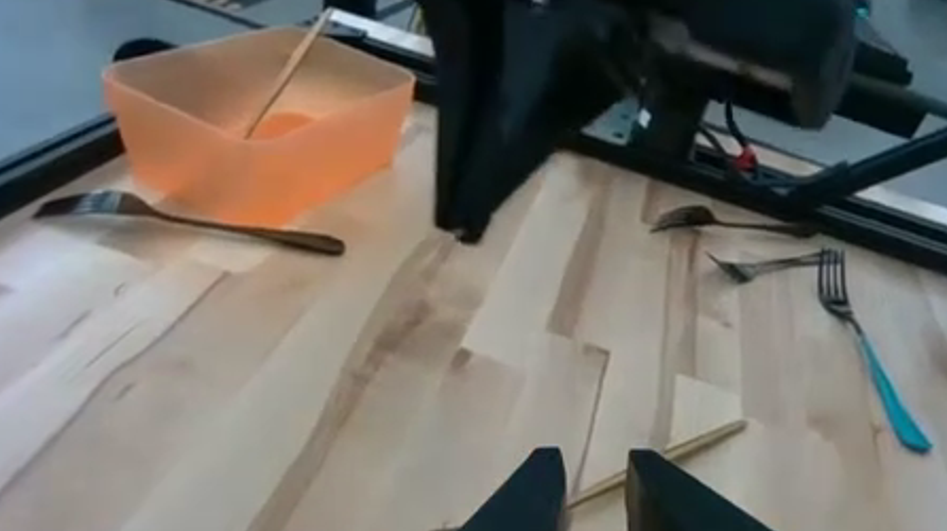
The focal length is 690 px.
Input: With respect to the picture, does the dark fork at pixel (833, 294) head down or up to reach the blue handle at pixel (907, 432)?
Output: down
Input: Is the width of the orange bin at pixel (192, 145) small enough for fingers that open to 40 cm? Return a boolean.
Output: true
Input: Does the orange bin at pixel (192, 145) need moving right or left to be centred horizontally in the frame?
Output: right
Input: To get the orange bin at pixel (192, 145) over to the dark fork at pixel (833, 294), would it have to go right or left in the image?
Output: right
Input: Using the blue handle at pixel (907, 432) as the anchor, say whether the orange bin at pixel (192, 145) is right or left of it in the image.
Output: left
